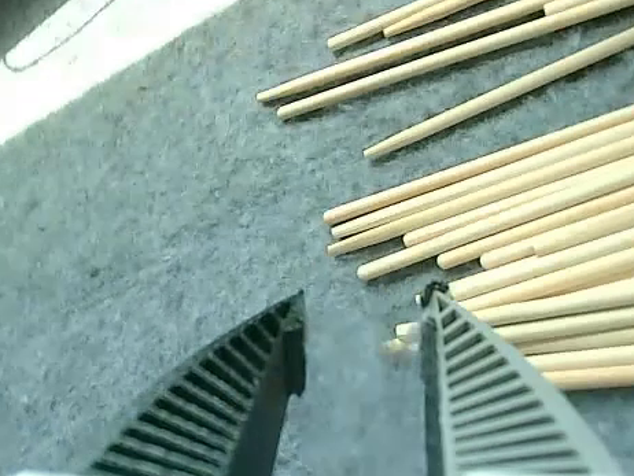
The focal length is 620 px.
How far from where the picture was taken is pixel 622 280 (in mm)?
179

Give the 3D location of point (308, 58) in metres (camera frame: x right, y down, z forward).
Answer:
(-0.004, -0.077, 0.263)

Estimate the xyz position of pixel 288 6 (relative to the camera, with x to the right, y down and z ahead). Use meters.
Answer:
(-0.013, -0.106, 0.279)

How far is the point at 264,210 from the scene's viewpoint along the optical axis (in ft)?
0.813

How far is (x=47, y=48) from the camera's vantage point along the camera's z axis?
0.354 metres

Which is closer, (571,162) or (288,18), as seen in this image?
(571,162)

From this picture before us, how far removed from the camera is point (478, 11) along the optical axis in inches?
9.14

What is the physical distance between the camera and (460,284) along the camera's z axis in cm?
19.8

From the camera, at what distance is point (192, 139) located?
0.916 feet

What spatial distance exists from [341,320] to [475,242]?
0.054 m

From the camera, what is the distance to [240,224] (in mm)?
251

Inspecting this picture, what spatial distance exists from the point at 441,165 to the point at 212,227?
9.8 cm

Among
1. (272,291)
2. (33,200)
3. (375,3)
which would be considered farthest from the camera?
(33,200)

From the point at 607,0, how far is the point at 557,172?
6.3 cm

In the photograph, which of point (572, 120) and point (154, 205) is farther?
point (154, 205)

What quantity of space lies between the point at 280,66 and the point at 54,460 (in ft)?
0.619

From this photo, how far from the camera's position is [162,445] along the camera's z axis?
0.301 feet

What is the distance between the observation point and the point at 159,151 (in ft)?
0.940

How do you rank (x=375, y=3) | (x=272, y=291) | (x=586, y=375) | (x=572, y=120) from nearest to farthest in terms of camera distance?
(x=586, y=375)
(x=572, y=120)
(x=272, y=291)
(x=375, y=3)

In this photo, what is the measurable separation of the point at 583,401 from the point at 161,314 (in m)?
0.161

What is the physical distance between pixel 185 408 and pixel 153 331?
16.3 cm

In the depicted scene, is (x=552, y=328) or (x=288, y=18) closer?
(x=552, y=328)

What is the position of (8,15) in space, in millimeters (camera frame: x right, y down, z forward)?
(-192, -139, 385)
